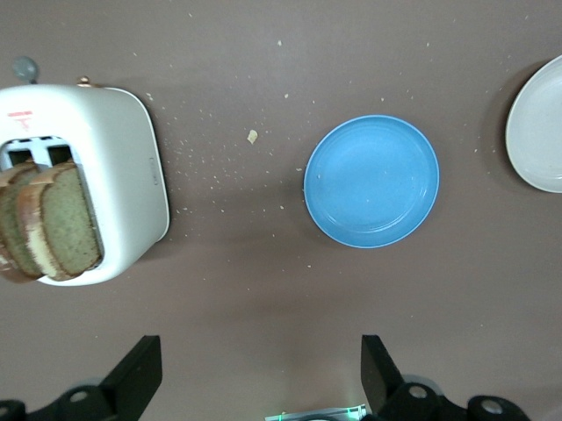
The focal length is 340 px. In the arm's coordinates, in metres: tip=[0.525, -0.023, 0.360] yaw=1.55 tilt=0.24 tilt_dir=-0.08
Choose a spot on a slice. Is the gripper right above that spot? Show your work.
Slice: at (55, 221)
Spot straight below the gripper: (280, 176)
Error right in the image ≈ -0.202 m
Error up in the image ≈ 0.009 m (as if seen from straight overhead; perspective puts the point's pixel below the landing spot)
Image right, in the arm's axes = (cos(yaw), sin(yaw)) = (cos(1.55), sin(1.55)) = (0.021, 1.000)
Image up, in the arm's axes = (-sin(yaw), cos(yaw)) = (-1.000, 0.021)
Move = error right × image right + error up × image up = -0.202 × (0.021, 1.000) + 0.009 × (-1.000, 0.021) = (-0.013, -0.202) m
Target = tip + move = (0.525, -0.023) + (-0.013, -0.202) = (0.512, -0.225) m
Length of the move = √((-0.013)² + (-0.202)²) = 0.202 m
Lined up (within 0.02 m)? 0.202 ≥ 0.02, so no
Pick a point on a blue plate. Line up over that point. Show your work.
Blue plate: at (371, 175)
Spot straight below the gripper: (280, 176)
Error right in the image ≈ 0.138 m
Error up in the image ≈ 0.000 m
Image right, in the arm's axes = (cos(yaw), sin(yaw)) = (cos(1.55), sin(1.55)) = (0.021, 1.000)
Image up, in the arm's axes = (-sin(yaw), cos(yaw)) = (-1.000, 0.021)
Move = error right × image right + error up × image up = 0.138 × (0.021, 1.000) + 0.000 × (-1.000, 0.021) = (0.003, 0.138) m
Target = tip + move = (0.525, -0.023) + (0.003, 0.138) = (0.528, 0.115) m
Length of the move = √(0.003² + 0.138²) = 0.138 m
Already lined up (within 0.02 m)? 0.138 ≥ 0.02, so no
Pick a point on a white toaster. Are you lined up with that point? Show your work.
White toaster: at (98, 127)
Spot straight below the gripper: (280, 176)
Error right in the image ≈ -0.184 m
Error up in the image ≈ 0.088 m
Image right, in the arm's axes = (cos(yaw), sin(yaw)) = (cos(1.55), sin(1.55)) = (0.021, 1.000)
Image up, in the arm's axes = (-sin(yaw), cos(yaw)) = (-1.000, 0.021)
Move = error right × image right + error up × image up = -0.184 × (0.021, 1.000) + 0.088 × (-1.000, 0.021) = (-0.092, -0.182) m
Target = tip + move = (0.525, -0.023) + (-0.092, -0.182) = (0.433, -0.205) m
Length of the move = √((-0.092)² + (-0.182)²) = 0.204 m
Lined up (within 0.02 m)? 0.204 ≥ 0.02, so no
